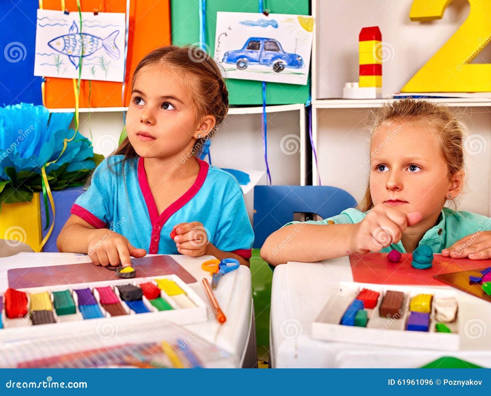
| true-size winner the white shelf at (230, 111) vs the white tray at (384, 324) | the white shelf |
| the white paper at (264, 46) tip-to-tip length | 1 ft |
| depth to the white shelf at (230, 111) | 8 ft |
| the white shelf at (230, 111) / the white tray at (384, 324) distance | 5 ft |
